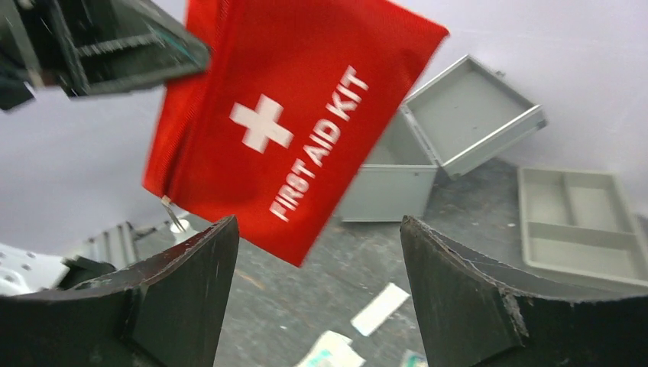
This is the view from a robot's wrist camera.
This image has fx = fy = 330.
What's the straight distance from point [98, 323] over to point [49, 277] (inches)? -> 18.1 inches
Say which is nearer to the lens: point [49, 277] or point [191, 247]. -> point [191, 247]
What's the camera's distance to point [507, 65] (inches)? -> 24.4 inches
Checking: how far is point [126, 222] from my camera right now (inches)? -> 29.0 inches
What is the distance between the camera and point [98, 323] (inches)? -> 2.2 inches
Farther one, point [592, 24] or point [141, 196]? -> point [141, 196]
